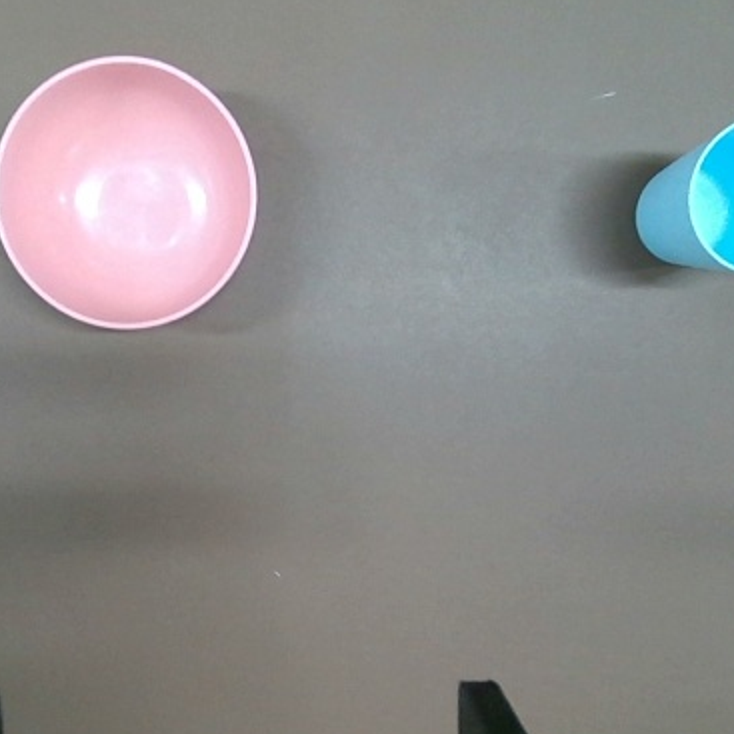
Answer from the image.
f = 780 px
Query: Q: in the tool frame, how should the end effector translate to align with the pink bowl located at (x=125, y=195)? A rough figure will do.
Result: Move the gripper 3 inches left and 6 inches up.
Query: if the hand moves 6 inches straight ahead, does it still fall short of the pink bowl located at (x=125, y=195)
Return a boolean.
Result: true
